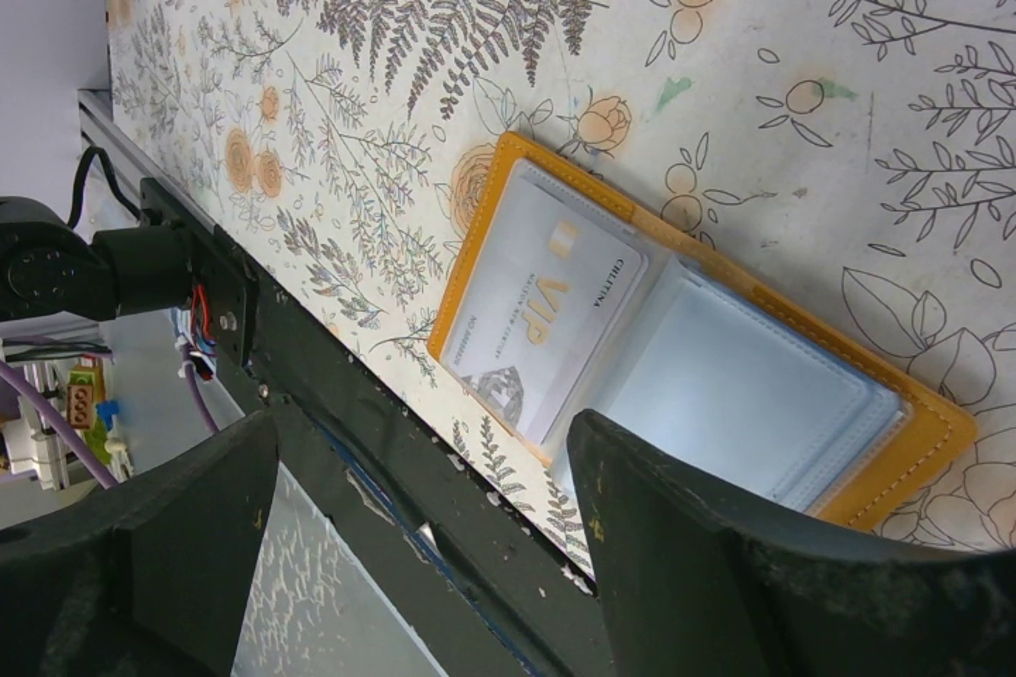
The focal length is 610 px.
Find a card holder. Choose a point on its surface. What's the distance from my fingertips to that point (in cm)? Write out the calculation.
Where the fingertips would meet: pixel (423, 420), depth ~ 14.9 cm
Card holder: pixel (700, 360), depth ~ 17.3 cm
Forward = object depth - fingertip depth = 17.3 - 14.9 = 2.4 cm
Right of the fingertips ~ 7.9 cm
Down from the fingertips ~ -1.4 cm
Straight-line distance = sqrt(forward**2 + right**2 + down**2) = sqrt(2.4**2 + 7.9**2 + (-1.4)**2) = 8.4 cm
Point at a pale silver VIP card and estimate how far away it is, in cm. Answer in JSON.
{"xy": [555, 275], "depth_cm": 20.6}
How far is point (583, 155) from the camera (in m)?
0.200
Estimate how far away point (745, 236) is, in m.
0.168
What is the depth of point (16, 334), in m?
0.708
